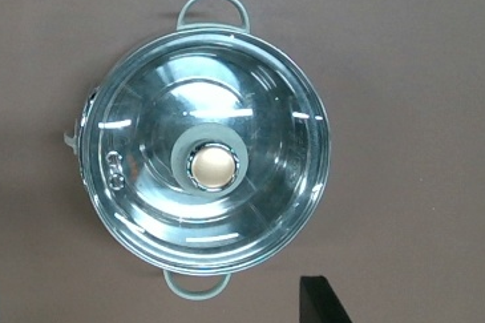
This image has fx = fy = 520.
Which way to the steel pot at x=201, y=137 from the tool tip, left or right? Right.
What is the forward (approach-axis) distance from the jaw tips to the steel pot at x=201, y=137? 0.295 m.
